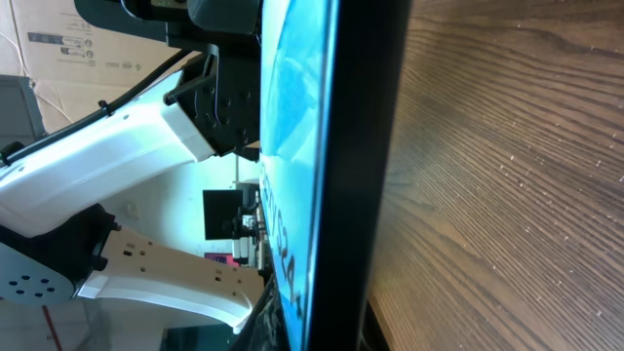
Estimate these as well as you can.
How far does the spot at (511, 135) sit from the spot at (500, 41)? (Unit: inches) Answer in JSON.

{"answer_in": 2.8}

Could you estimate how far the spot at (159, 103) is from the camera? (Unit: inches) Answer in JSON.

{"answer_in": 8.4}

Can you tell how far the spot at (511, 135) is from the camera? (Unit: inches) Answer in JSON.

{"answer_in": 8.6}

What distance separates the spot at (368, 95) from the camera? (Unit: inches) Answer in JSON.

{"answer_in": 1.4}

Work out how far the spot at (500, 41) is from the camera's viewpoint. (Unit: inches) Answer in JSON.

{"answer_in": 8.9}

What's the z-distance of the spot at (16, 74) from the camera? (Unit: inches) Answer in JSON.

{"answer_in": 30.5}

